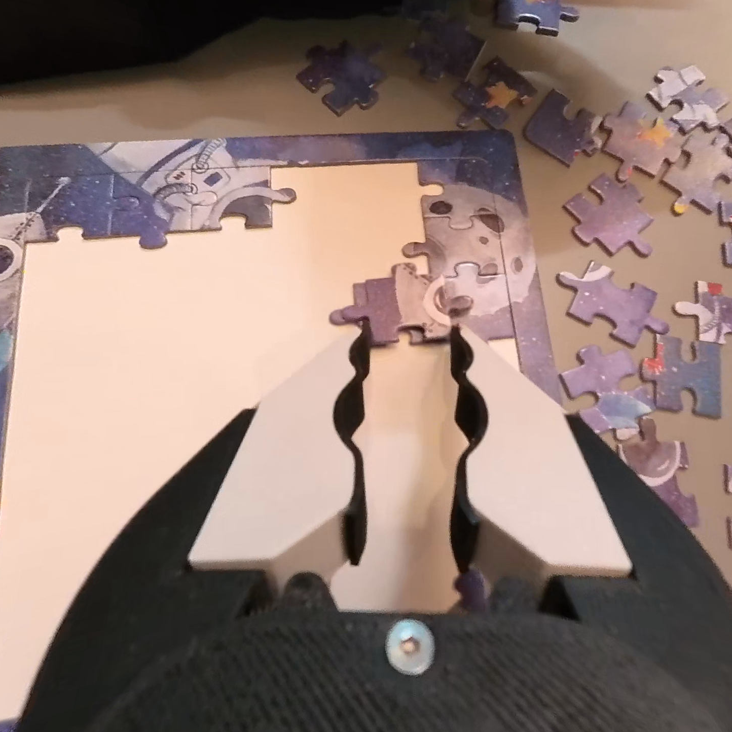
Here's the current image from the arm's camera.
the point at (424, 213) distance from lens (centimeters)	17.1
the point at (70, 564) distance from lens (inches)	5.9
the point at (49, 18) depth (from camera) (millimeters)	173
